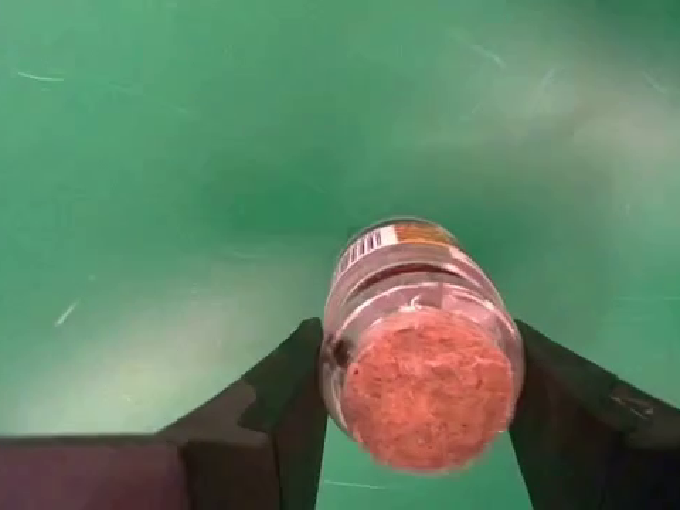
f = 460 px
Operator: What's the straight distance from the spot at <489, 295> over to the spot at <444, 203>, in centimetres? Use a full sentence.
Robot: The direct distance between the spot at <489, 295> and the spot at <444, 203> works out to 4.6 centimetres.
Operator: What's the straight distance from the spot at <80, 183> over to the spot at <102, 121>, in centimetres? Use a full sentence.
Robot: The direct distance between the spot at <80, 183> and the spot at <102, 121> works out to 1.9 centimetres.
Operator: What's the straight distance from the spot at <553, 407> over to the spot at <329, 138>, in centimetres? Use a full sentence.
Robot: The direct distance between the spot at <553, 407> and the spot at <329, 138> works out to 8.8 centimetres.
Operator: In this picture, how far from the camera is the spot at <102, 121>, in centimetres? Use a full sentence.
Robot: The estimated depth of the spot at <102, 121> from the camera is 12.8 centimetres.
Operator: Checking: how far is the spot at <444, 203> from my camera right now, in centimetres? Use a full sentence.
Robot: From where the picture was taken, the spot at <444, 203> is about 13.2 centimetres away.
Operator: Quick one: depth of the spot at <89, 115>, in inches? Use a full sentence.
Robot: The range from the camera to the spot at <89, 115> is 5.0 inches.
